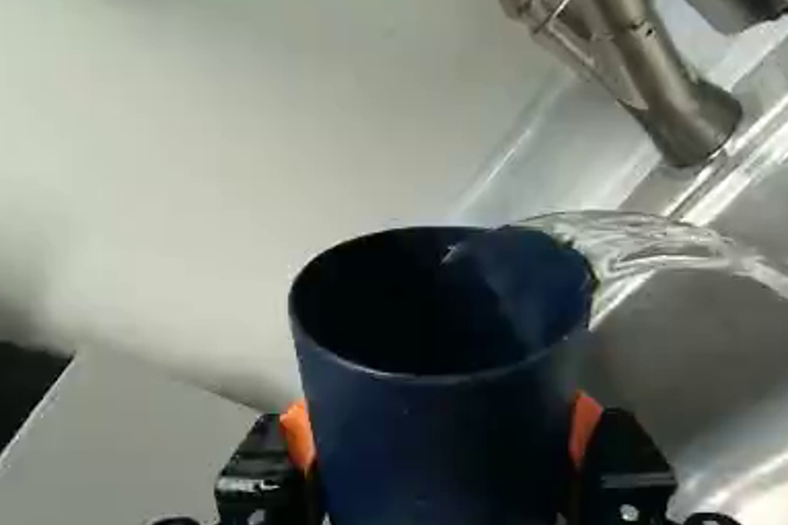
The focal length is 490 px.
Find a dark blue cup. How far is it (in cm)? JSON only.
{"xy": [441, 355], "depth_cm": 16.4}
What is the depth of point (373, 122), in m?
0.433
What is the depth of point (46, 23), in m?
0.379
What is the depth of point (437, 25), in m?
0.391
